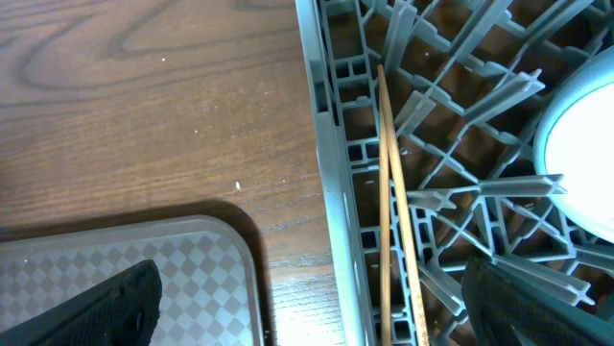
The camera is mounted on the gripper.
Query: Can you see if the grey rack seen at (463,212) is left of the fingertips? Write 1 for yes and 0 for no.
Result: 0
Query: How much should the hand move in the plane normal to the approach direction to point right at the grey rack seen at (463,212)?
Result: 4.6in right and 2.0in down
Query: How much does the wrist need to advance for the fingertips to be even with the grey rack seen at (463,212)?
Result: 4.9in
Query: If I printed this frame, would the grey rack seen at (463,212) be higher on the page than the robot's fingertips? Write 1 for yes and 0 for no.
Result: 1
